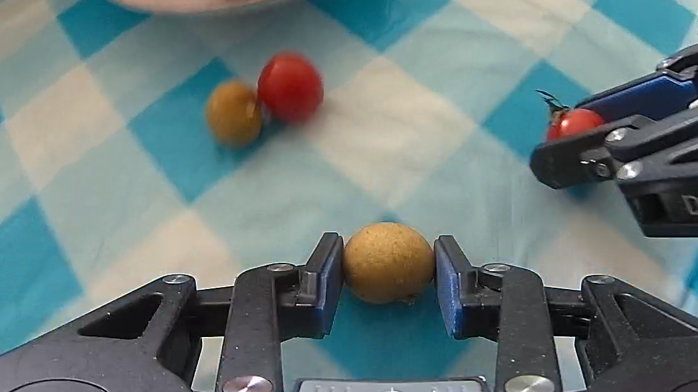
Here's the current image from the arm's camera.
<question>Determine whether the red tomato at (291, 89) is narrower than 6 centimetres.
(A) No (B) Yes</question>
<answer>B</answer>
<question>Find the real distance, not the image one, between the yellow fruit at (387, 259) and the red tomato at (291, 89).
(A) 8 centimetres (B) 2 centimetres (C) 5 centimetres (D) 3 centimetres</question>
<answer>A</answer>
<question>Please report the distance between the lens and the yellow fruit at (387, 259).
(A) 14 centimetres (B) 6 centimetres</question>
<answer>A</answer>
